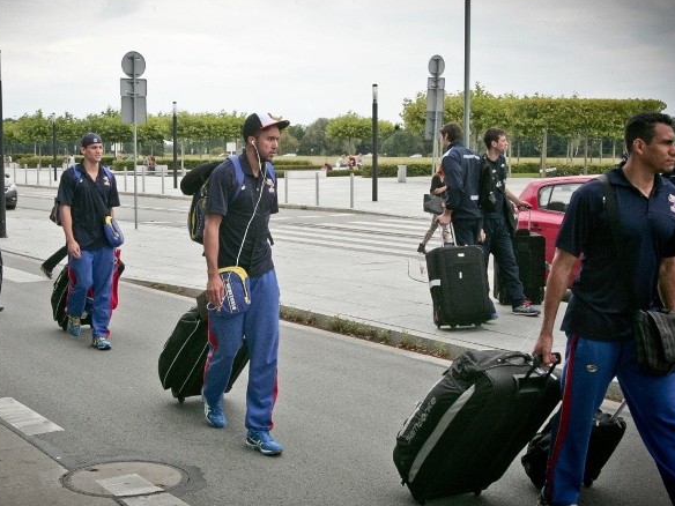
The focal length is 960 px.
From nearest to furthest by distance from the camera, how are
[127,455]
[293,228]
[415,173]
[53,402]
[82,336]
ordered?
[127,455], [53,402], [82,336], [293,228], [415,173]

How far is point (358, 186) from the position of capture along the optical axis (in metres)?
45.5

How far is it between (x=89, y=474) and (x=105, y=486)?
9.4 inches

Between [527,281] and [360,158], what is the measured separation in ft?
194

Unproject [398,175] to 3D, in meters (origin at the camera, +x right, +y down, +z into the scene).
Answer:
(3.44, -4.44, 55.03)

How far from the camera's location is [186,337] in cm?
638

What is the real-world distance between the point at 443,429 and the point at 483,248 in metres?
5.44

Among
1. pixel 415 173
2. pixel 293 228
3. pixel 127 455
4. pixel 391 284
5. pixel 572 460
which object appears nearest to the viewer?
pixel 572 460

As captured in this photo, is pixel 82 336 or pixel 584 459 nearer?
pixel 584 459

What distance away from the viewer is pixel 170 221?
25.3 meters

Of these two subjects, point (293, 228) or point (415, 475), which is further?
point (293, 228)

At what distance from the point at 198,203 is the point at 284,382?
80.3 inches

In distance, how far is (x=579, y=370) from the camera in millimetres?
4323

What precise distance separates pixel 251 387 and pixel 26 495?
139 centimetres

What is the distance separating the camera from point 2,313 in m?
10.4

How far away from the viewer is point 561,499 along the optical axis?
14.6 feet

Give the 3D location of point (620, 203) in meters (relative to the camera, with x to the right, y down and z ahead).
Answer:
(1.24, -0.22, 4.30)

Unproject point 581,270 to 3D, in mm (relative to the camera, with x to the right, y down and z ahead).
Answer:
(1101, 81, 4399)

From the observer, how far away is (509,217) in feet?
32.9

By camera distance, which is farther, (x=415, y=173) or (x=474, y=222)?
(x=415, y=173)

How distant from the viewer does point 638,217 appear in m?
4.28

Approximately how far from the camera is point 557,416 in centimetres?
454

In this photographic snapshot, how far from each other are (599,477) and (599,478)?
0.02 meters
